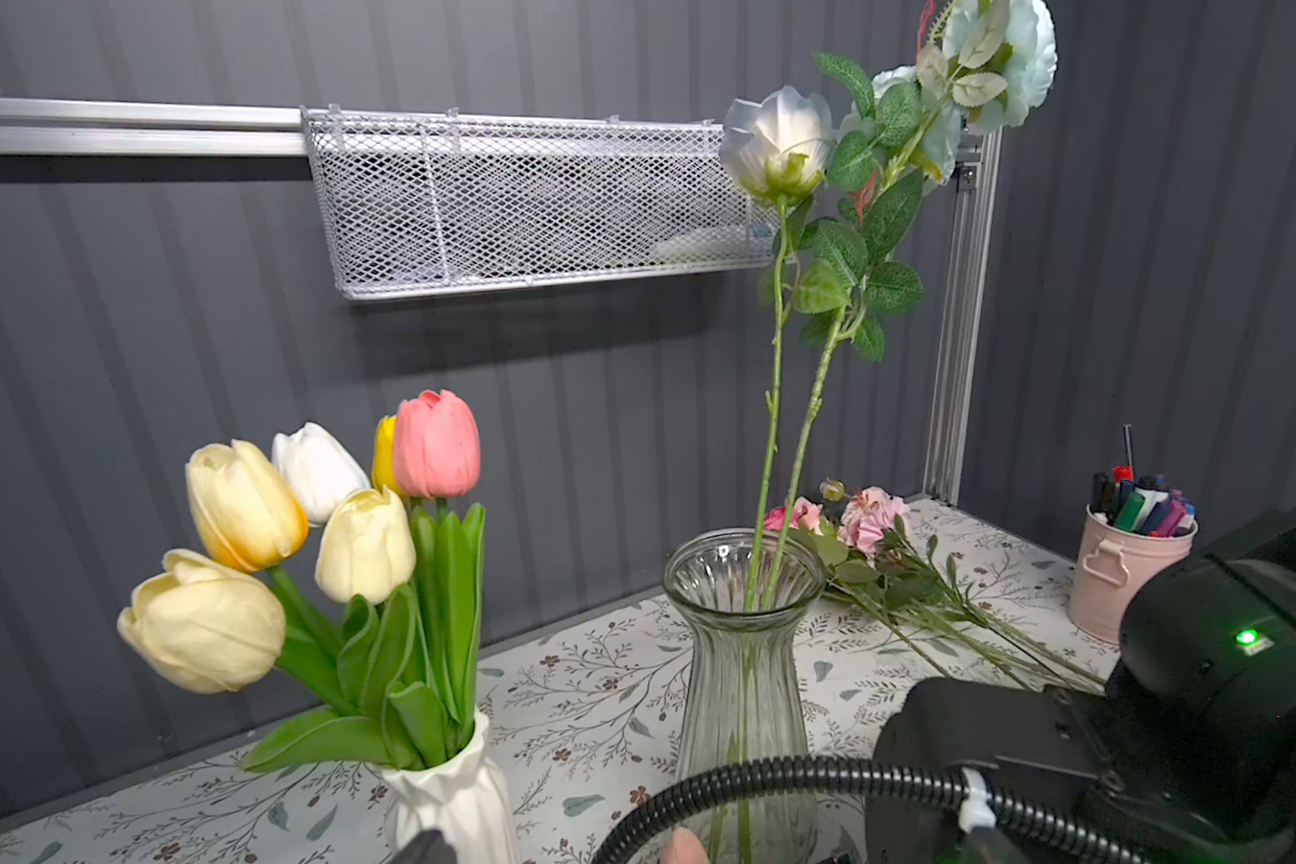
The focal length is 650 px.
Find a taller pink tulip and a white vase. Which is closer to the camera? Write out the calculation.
Taller pink tulip: at (435, 427), depth: about 26.3 cm
White vase: at (454, 799), depth: about 31.0 cm
Comparison: 26.3 < 31.0
Answer: taller pink tulip
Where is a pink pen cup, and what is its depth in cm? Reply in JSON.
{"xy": [1119, 559], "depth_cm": 62.5}
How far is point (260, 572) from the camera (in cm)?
25.9
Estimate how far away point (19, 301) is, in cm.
43.1
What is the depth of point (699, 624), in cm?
35.1
